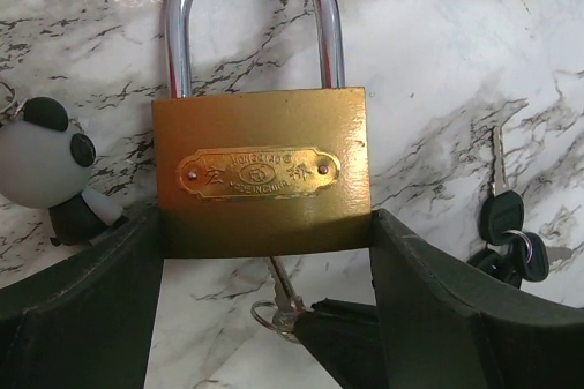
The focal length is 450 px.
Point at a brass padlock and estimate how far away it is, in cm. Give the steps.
Pixel: (263, 172)
Edges: (164, 99), (363, 89)
Size in pixels = √((363 − 164)² + (99 − 89)²) = 199 px
Physical size ≈ 5.9 cm
Distance from the camera = focal length × physical size ÷ size in pixels = 450 × 5.9 ÷ 199 = 13.3 cm
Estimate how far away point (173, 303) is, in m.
0.171
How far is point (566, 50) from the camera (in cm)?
23.2
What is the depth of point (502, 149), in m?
0.227
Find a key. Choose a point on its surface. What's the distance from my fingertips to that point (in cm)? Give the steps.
Where the fingertips would meet: at (268, 220), depth ≈ 14.9 cm
Key: at (530, 256), depth ≈ 24.0 cm
Forward = object depth − fingertip depth = 24.0 − 14.9 = 9.1 cm
Right of the fingertips ≈ 13.6 cm
Down from the fingertips ≈ 3.1 cm
Straight-line distance = √(forward² + right² + down²) = √(9.1² + 13.6² + 3.1²) = 16.7 cm
